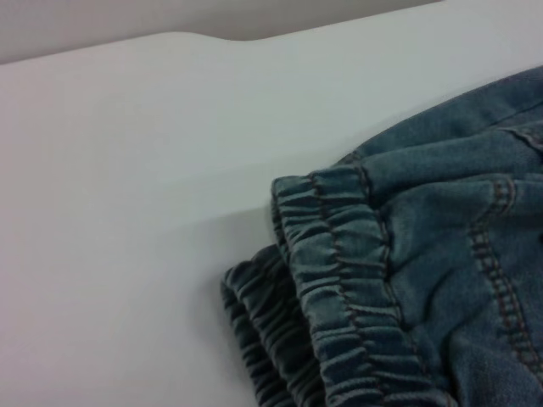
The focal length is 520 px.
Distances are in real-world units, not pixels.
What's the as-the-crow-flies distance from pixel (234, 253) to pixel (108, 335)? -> 67 millimetres.
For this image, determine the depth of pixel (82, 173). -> 280 millimetres.
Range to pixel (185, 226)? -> 258 millimetres.
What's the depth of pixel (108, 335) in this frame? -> 232 millimetres.
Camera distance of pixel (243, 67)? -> 319 millimetres.
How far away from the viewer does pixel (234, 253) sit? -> 248 millimetres.
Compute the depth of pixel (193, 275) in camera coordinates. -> 244 millimetres.
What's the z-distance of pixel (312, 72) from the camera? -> 313 millimetres.
